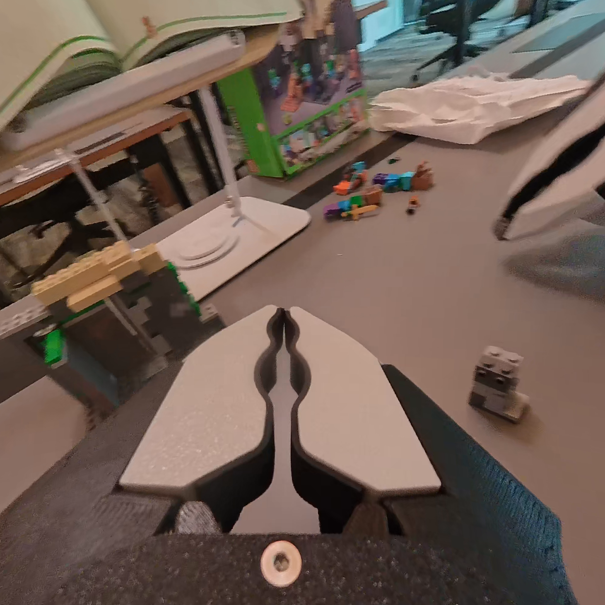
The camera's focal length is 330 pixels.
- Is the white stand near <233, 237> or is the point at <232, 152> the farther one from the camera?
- The point at <232, 152>
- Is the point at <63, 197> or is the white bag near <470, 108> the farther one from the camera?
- The point at <63, 197>
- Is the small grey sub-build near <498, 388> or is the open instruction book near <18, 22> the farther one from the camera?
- The open instruction book
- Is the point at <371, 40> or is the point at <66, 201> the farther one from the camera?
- The point at <371, 40>
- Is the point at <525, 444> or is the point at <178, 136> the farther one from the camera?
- The point at <178, 136>
